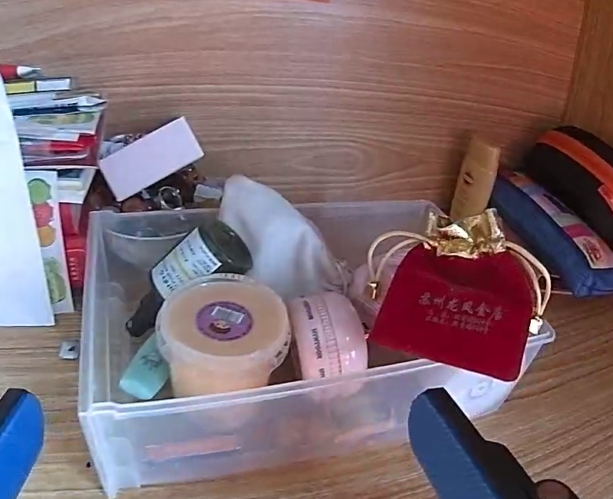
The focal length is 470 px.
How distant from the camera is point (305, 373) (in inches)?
9.44

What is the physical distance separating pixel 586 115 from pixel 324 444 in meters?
0.472

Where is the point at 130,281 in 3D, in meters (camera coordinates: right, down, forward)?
(-0.126, 0.023, 0.324)

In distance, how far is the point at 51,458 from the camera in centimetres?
21.2

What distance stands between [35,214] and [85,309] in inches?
4.25

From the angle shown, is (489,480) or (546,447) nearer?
(489,480)

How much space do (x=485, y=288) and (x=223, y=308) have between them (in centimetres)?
13.6

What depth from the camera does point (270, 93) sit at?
1.301 ft

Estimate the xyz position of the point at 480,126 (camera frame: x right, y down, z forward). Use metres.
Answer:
(0.195, -0.133, 0.484)

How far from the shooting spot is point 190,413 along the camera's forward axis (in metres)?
0.179

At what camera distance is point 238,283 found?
25.7 cm

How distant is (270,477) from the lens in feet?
0.763

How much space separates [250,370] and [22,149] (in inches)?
7.19

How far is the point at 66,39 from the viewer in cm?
31.3

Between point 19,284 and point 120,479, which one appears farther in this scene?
point 19,284

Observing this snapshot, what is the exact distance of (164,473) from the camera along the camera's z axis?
208 millimetres

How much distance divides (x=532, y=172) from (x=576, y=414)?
278 millimetres

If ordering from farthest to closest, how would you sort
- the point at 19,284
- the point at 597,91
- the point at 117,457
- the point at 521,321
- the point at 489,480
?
the point at 597,91, the point at 19,284, the point at 521,321, the point at 117,457, the point at 489,480

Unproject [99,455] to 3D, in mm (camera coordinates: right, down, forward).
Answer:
(-88, 91, 177)

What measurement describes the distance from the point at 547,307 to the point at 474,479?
14.80 inches

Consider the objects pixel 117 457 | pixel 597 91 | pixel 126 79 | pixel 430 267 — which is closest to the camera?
pixel 117 457

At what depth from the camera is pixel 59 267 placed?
0.963 feet

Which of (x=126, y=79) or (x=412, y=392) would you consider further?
(x=126, y=79)
